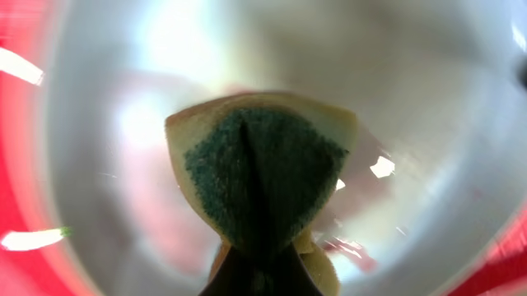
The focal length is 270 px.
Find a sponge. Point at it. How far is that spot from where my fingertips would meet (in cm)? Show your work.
Where the fingertips would meet: at (261, 243), depth ≈ 9.5 cm
Sponge: at (260, 145), depth ≈ 7.9 cm
Ahead = object depth - fingertip depth = 7.9 - 9.5 = -1.6 cm
Right of the fingertips ≈ 0.0 cm
Down from the fingertips ≈ -3.5 cm
Distance = √(ahead² + right² + down²) = √((-1.6)² + 0.0² + (-3.5)²) = 3.8 cm
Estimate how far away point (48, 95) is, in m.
0.072
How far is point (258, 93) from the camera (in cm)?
8.9
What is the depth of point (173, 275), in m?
0.104
